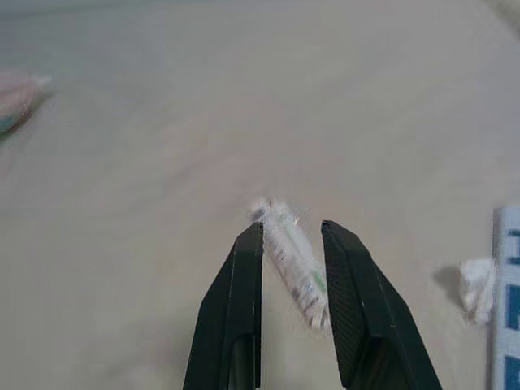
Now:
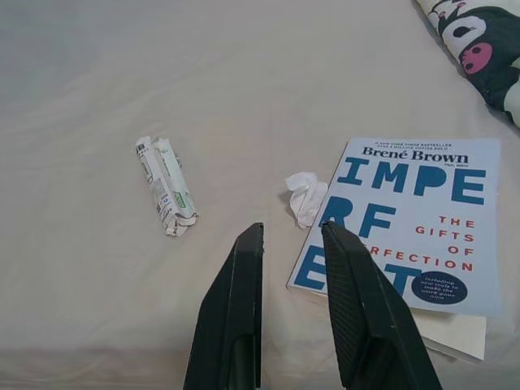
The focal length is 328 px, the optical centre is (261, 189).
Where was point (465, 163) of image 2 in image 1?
out of view
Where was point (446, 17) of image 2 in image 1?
out of view
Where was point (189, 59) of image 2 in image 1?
[278, 102]
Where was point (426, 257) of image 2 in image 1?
out of view
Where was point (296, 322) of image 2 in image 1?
out of view
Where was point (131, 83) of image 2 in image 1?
[219, 130]
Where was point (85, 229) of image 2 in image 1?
hidden
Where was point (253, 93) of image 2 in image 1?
[363, 143]
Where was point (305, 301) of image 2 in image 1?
out of view
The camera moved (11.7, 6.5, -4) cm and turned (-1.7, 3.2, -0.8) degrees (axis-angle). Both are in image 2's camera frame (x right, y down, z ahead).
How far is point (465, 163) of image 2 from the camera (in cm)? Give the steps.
In image 1: out of view, so can't triangulate
Depth ~ 30.2 cm
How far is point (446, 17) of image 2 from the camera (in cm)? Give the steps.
In image 1: out of view, so can't triangulate
Depth ~ 47.1 cm
